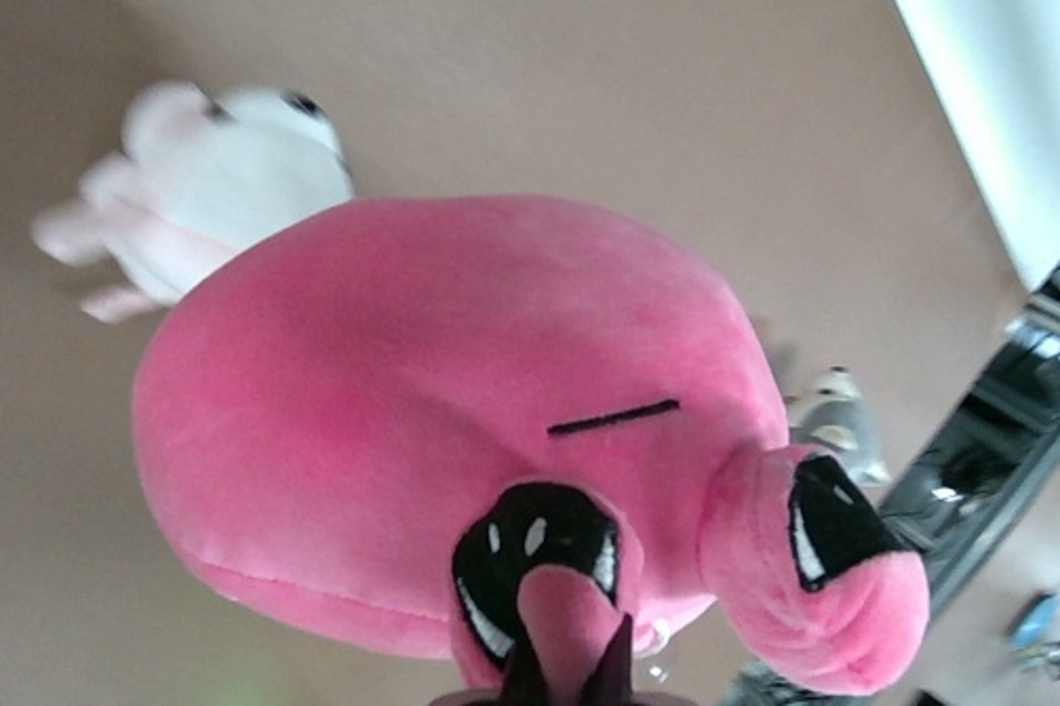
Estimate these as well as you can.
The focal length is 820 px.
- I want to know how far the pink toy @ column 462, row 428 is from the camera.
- 7.3 inches
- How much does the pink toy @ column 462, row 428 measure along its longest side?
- 7.1 inches
